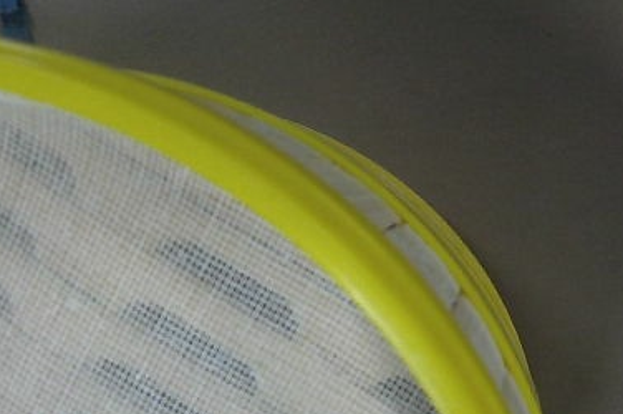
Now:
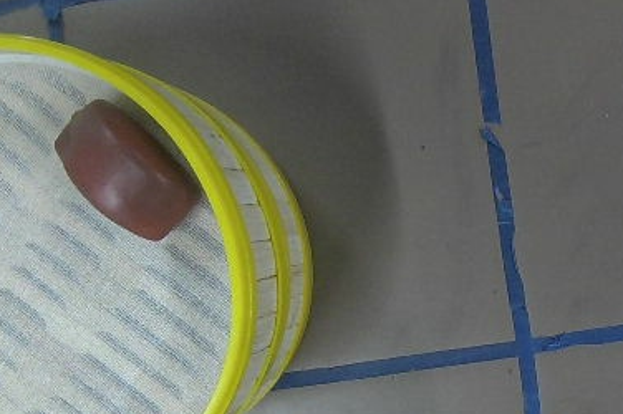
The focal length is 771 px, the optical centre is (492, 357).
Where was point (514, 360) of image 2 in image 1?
out of view
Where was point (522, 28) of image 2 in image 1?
out of view
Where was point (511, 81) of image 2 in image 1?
out of view
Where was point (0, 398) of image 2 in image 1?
out of view
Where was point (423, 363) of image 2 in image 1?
out of view
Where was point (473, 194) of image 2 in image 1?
out of view
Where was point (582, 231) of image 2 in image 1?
out of view
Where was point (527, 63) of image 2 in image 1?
out of view
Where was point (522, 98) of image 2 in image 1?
out of view
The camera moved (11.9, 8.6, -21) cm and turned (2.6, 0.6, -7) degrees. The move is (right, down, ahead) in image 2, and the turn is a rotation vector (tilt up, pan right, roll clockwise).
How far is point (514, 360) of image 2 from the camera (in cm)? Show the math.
In image 1: out of view, so can't triangulate
Depth by eye: about 47.1 cm
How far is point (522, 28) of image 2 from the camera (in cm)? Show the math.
In image 1: out of view, so can't triangulate
Depth by eye: about 44.0 cm
